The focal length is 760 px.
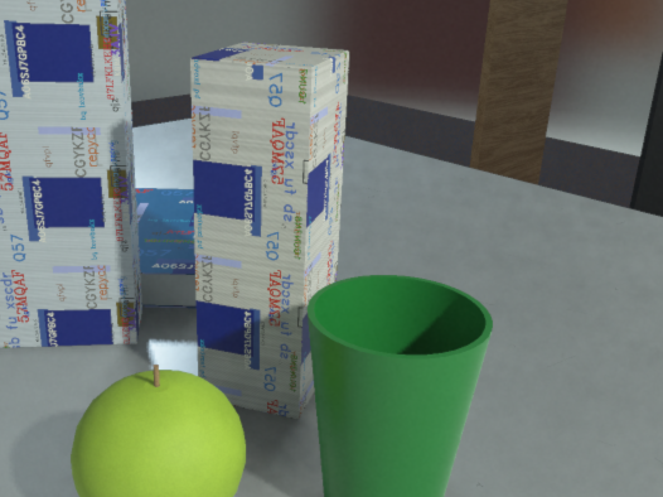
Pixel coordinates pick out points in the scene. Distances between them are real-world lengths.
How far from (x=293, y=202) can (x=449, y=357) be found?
0.128 m

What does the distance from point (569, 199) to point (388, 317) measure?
0.539m

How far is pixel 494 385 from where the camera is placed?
19.12 inches

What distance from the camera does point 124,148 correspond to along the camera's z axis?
460 millimetres

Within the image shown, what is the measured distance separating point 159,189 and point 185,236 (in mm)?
128

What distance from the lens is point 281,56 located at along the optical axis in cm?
39.6

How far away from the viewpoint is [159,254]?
1.921 ft

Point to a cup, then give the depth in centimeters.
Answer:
(391, 397), 31.1 centimeters

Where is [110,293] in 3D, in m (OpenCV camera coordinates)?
(-0.144, 0.029, 0.494)

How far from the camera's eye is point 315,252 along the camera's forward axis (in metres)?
0.421

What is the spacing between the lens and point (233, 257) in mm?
413

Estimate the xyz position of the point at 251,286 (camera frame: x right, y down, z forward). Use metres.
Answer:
(-0.044, 0.021, 0.416)

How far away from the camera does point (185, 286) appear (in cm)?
56.0

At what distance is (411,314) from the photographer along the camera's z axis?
378mm

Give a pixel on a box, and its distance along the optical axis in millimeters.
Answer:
[265,213], 398 millimeters
